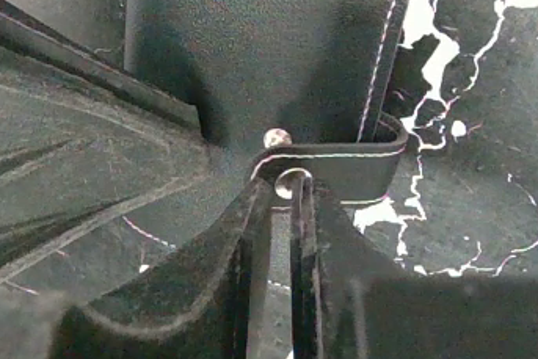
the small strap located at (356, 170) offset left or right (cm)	2 right
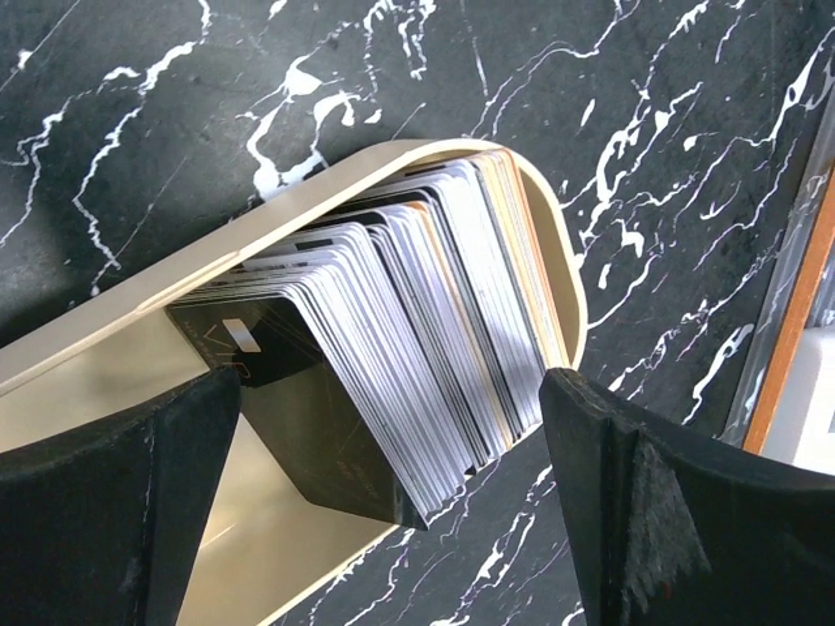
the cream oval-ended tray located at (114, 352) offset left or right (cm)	8 left
